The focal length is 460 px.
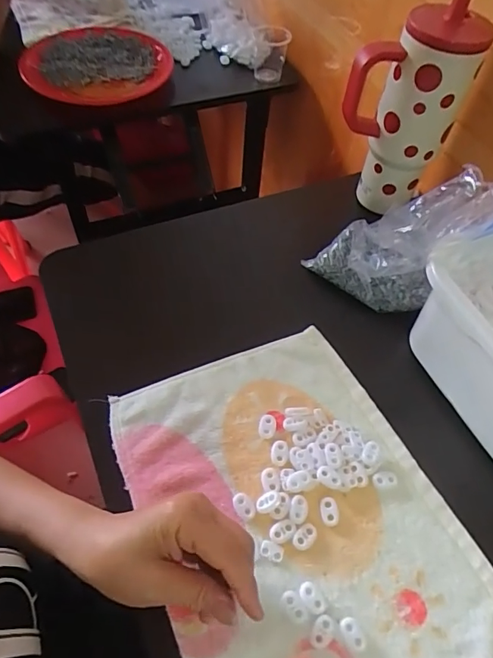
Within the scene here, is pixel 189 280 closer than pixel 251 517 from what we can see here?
No

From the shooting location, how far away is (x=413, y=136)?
50.9cm

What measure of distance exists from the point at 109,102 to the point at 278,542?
2.268ft

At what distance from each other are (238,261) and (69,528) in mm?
396

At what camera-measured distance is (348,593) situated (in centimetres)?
34.9

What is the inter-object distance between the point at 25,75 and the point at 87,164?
36.8cm

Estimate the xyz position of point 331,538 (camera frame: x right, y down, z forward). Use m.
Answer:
(0.068, 0.169, 0.369)

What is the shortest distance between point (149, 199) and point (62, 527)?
96.4cm

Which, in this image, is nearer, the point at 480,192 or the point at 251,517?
the point at 251,517

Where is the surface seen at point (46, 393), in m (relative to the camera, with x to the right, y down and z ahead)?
(-0.307, 0.098, 0.702)

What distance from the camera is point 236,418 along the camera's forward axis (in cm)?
42.6

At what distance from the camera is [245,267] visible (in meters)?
0.629

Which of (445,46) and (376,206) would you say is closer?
(445,46)

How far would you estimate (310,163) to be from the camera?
3.390ft

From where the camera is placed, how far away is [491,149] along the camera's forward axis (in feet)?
1.892

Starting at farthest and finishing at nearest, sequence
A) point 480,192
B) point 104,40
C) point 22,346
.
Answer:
point 22,346 > point 104,40 > point 480,192

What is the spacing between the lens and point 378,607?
34.7 cm

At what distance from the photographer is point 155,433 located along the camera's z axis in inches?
16.21

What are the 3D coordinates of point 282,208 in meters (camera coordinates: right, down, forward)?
(0.045, -0.151, 0.577)

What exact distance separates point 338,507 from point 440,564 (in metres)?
0.089

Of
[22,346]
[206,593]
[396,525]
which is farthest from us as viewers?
[22,346]

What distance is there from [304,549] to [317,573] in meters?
0.019

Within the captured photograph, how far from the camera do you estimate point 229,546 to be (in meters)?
0.295
